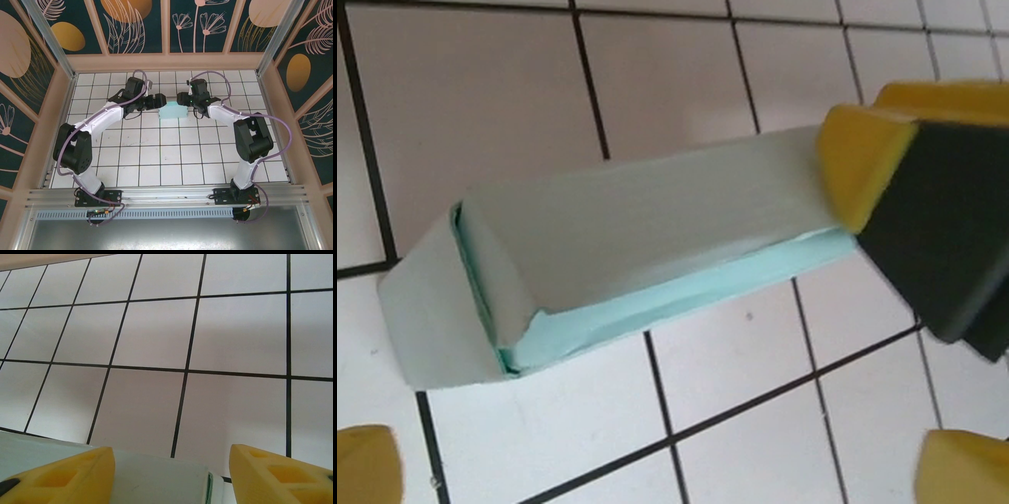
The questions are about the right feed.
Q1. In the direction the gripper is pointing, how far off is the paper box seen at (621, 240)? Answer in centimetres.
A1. Along where the gripper points, the separation between its tips and the paper box seen at (621, 240) is 5.1 centimetres.

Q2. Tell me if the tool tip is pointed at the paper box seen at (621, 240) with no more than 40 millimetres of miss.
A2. Yep.

